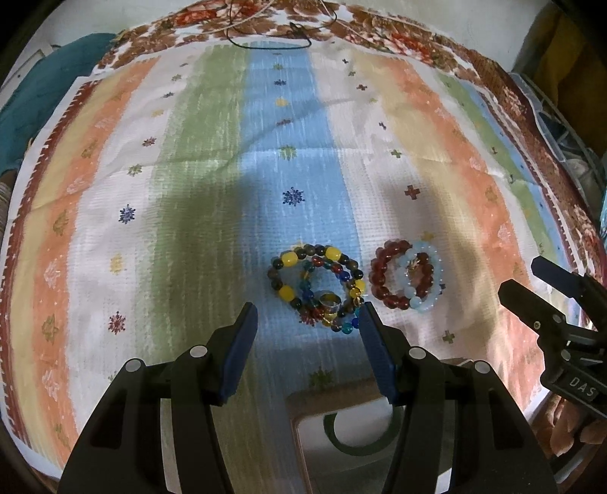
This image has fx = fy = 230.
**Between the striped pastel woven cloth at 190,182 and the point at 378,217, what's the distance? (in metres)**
Approximately 0.207 m.

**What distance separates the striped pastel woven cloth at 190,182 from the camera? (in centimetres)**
Maybe 22.3 cm.

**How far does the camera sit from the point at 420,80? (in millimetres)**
It's 406 mm away.

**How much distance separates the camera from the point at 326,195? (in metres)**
Somewhere near 0.240 m.

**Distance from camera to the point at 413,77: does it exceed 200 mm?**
yes

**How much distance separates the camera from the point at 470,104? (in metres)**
Approximately 0.429 m.

